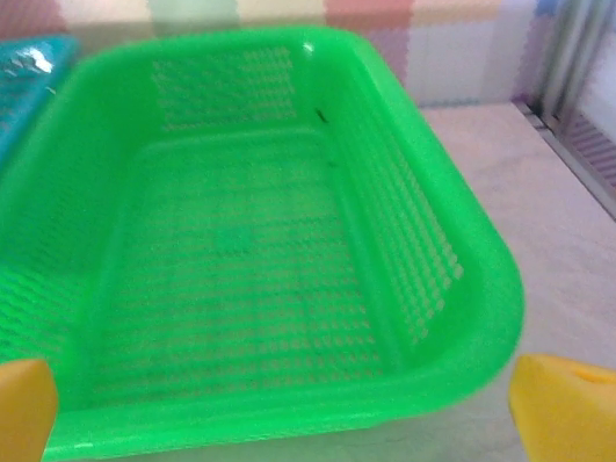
**How much reach is still needed along the approach axis to get level with the green basket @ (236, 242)? Tell me briefly.**
About 23.5 cm.

**gripper to the green basket: go left or go right? Tell me briefly.**
Left, judging by the image.

